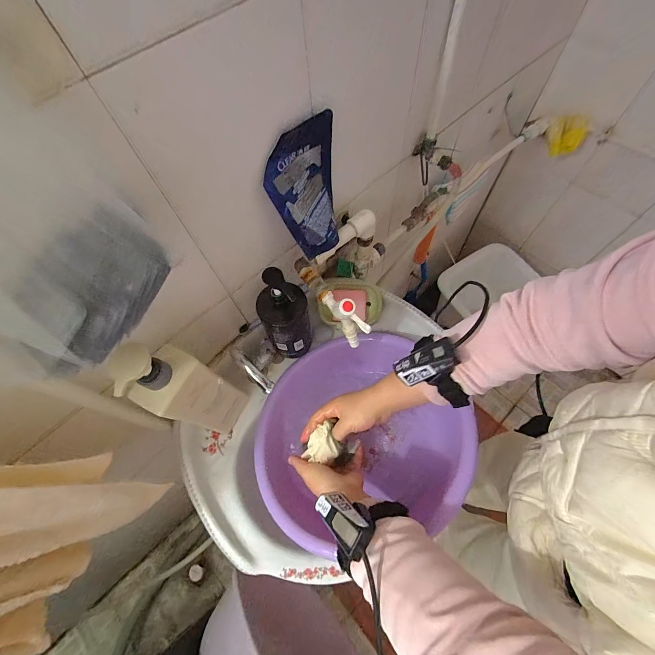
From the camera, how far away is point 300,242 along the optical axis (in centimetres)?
46.3

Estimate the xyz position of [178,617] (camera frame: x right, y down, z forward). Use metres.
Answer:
(-0.497, 0.968, 1.053)

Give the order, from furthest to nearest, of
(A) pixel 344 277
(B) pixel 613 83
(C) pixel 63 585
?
(B) pixel 613 83
(A) pixel 344 277
(C) pixel 63 585

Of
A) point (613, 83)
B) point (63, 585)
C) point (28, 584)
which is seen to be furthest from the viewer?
point (613, 83)

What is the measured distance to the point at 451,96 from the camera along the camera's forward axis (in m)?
0.83

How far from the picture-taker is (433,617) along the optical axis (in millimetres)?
250

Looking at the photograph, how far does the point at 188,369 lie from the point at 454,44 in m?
0.83

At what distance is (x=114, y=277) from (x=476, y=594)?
0.38 m

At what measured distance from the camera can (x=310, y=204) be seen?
0.45 meters

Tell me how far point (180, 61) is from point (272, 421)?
50.4 centimetres

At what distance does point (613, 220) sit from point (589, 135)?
0.27 metres

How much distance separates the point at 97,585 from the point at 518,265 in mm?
1736

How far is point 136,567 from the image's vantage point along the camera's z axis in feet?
3.61

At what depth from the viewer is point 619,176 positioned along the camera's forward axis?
816 millimetres

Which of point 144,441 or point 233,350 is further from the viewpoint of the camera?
point 144,441

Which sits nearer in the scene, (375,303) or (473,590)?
(473,590)

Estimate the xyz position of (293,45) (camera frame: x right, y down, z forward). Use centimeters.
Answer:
(-3.2, -26.4, 29.7)

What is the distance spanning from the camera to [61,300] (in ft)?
0.73

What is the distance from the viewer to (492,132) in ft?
2.59

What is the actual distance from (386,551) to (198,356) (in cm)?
41.0

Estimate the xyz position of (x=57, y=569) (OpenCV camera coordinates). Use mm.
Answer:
(-323, 289, 378)

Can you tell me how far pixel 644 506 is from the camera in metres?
0.14
